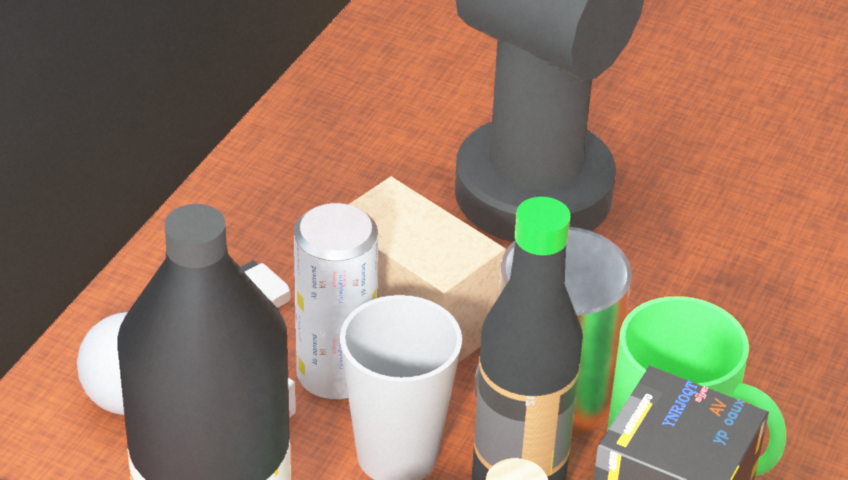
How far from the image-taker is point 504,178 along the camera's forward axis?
4.642ft

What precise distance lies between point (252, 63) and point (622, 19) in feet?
2.600

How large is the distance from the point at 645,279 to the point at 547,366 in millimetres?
280

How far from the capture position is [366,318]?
3.985 feet

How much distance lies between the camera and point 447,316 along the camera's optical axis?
120.5 cm

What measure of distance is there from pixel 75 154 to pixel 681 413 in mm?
887

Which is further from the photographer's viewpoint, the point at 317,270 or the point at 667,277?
the point at 667,277

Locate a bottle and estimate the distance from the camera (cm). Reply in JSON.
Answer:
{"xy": [530, 352], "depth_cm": 112.6}

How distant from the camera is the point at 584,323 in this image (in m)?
1.208

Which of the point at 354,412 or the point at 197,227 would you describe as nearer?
the point at 197,227

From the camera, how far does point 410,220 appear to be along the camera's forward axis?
131.2 centimetres

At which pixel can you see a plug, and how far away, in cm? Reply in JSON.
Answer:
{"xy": [268, 282], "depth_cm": 136.0}

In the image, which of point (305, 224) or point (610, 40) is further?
point (610, 40)

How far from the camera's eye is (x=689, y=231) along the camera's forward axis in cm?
143.3

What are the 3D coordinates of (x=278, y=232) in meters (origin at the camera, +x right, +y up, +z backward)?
(-0.106, 0.005, -1.419)

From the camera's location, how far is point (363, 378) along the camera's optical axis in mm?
1173

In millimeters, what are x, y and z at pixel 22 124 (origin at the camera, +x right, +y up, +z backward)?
(-345, 99, -1672)

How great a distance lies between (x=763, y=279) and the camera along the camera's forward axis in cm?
139.7

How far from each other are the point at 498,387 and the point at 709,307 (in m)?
0.157
